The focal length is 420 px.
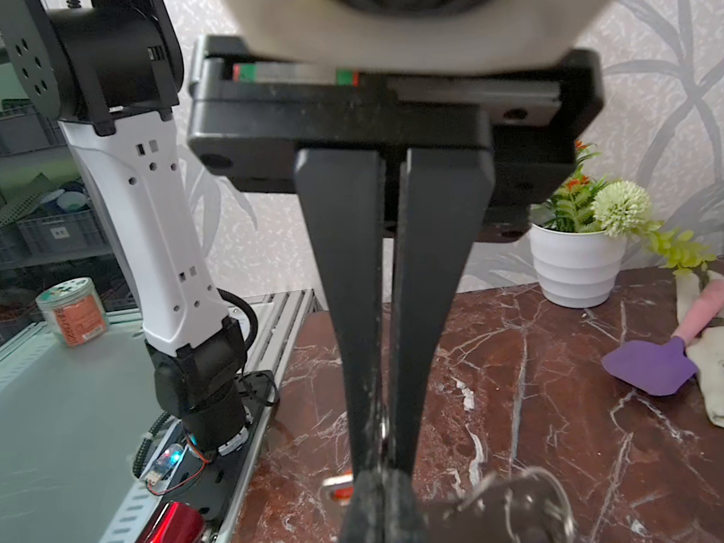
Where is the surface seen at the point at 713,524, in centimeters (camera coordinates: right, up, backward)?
(27.2, -18.2, -32.0)

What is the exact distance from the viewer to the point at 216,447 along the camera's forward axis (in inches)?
18.10

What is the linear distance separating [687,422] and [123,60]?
1.840ft

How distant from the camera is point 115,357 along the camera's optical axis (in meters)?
0.693

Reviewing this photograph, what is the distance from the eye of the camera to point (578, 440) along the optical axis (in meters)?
0.405

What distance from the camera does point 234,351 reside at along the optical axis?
43.2 centimetres

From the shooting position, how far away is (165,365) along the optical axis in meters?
0.401

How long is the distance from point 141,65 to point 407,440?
0.314m

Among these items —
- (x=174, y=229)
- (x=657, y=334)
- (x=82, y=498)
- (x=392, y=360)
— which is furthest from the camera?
(x=657, y=334)

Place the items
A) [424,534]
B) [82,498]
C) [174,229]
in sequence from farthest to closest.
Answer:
[82,498], [174,229], [424,534]

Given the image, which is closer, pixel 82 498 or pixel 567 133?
pixel 567 133

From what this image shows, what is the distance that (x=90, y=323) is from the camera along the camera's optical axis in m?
0.750

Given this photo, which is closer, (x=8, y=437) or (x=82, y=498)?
(x=82, y=498)

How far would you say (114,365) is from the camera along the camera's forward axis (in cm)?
67.5

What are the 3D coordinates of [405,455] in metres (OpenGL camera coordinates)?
(0.010, -0.041, -0.101)

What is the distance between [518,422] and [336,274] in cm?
40.7

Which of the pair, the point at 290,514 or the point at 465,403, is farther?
the point at 465,403

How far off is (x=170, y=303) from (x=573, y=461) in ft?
1.273

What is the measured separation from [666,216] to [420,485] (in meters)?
0.594

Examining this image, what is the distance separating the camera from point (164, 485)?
0.448 metres

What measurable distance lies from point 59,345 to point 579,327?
2.784ft

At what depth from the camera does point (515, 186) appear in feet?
0.405

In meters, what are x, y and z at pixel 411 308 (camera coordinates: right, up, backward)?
(0.012, -0.008, -0.096)
